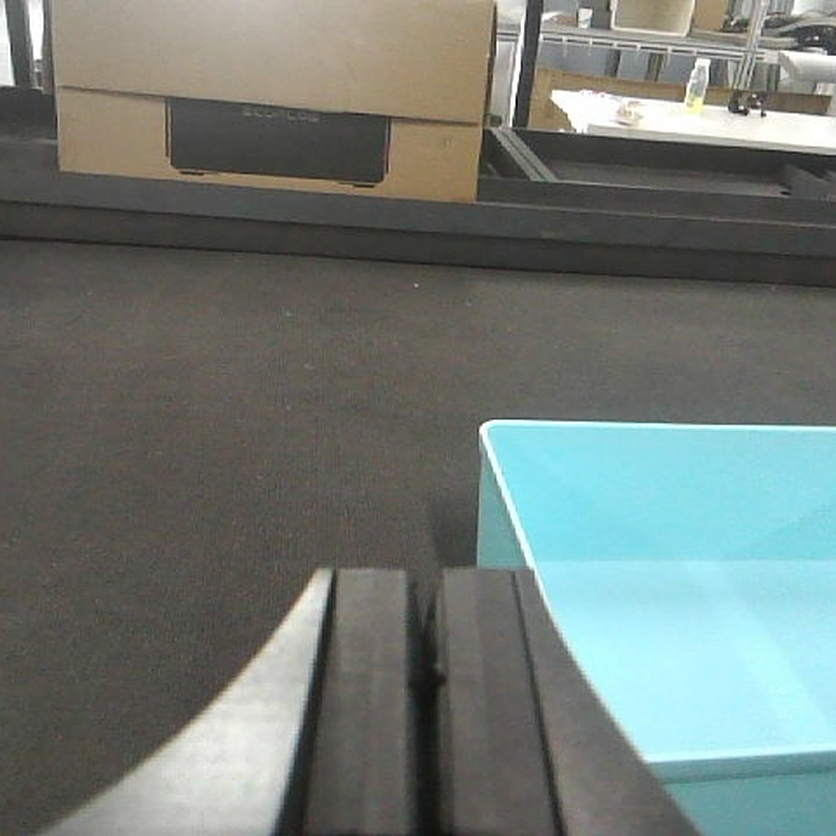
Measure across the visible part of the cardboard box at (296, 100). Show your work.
Real span ≈ 45.2 cm
Edges: (58, 100), (485, 100)
Apparent span = 485 − 58 = 427 px
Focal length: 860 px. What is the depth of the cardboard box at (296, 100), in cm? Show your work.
Depth = focal length × real span ÷ apparent span = 860 × 45.2 ÷ 427 = 91.0 cm
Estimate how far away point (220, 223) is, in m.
0.960
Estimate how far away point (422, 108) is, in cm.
95.4
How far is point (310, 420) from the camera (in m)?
0.678
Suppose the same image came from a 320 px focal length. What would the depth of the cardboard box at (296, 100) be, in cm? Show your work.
Depth = focal length × real span ÷ apparent span = 320 × 45.2 ÷ 427 = 33.9 cm
